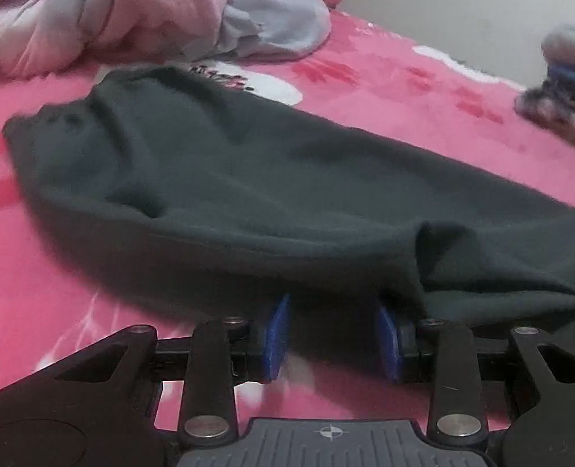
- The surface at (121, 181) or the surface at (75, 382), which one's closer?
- The surface at (75, 382)
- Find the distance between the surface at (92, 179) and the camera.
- Approx. 240 millimetres
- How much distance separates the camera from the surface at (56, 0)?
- Approx. 382 millimetres
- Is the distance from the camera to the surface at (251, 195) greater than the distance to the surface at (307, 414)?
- Yes
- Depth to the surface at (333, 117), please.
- Approx. 430 millimetres
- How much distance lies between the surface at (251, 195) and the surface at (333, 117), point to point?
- Approx. 208 millimetres
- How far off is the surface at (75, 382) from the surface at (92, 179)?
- Approx. 193 millimetres
